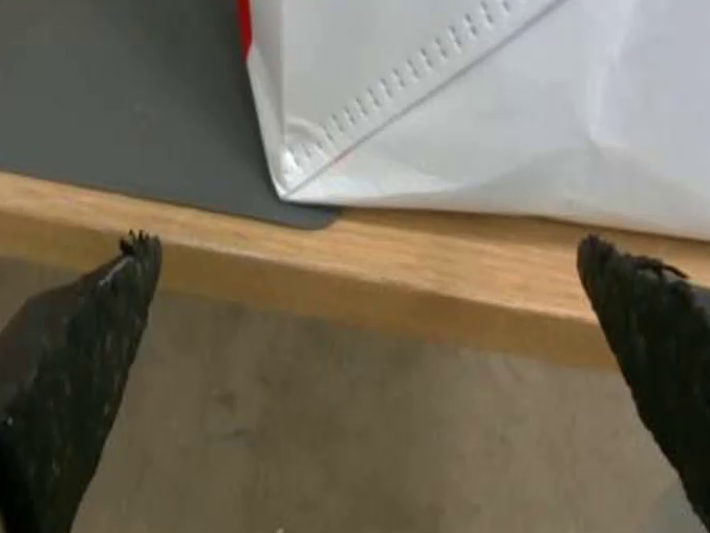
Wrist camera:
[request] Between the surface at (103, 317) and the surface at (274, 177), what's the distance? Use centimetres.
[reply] 10.1cm
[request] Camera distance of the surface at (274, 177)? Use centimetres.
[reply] 18.8cm
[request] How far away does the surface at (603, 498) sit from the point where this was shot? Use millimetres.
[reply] 1031mm
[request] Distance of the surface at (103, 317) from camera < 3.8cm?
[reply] no
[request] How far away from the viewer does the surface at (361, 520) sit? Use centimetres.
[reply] 92.0cm
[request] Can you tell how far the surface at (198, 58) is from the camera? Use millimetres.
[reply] 234mm
